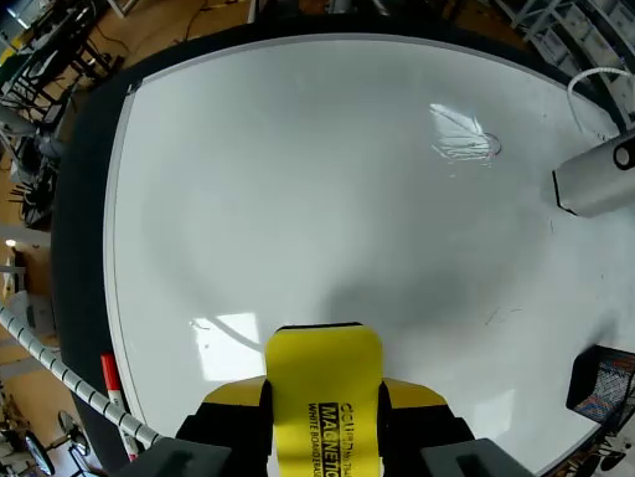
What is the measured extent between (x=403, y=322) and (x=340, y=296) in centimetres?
5.2

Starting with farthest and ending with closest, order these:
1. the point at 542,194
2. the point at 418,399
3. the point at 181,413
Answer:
the point at 542,194 → the point at 181,413 → the point at 418,399

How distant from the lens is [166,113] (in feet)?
0.71

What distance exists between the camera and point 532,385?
6.51 inches

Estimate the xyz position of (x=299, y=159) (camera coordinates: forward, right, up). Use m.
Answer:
(0.203, -0.014, 0.063)

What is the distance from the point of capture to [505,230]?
19.2 centimetres

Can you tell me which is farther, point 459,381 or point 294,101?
point 294,101

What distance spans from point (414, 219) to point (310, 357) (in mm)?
143

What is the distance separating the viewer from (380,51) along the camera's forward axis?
0.23 m

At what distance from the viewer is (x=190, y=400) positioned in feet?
0.56

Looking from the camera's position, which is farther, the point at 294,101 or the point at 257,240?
the point at 294,101

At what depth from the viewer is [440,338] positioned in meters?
0.18

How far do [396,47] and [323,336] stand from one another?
29.8cm

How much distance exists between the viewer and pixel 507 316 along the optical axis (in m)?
0.18

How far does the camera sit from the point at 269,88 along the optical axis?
0.710 ft

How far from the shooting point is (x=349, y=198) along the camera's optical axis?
19.7cm

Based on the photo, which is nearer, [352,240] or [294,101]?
[352,240]

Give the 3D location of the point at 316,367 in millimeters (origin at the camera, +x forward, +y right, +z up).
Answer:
(90, 0, -48)

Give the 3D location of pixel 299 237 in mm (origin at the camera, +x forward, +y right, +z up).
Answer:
(193, -13, 1)

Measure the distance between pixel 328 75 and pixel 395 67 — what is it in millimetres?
71

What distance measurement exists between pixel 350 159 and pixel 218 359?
7.43 inches

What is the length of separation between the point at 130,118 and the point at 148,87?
0.150 ft

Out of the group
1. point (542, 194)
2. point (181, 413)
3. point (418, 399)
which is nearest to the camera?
point (418, 399)
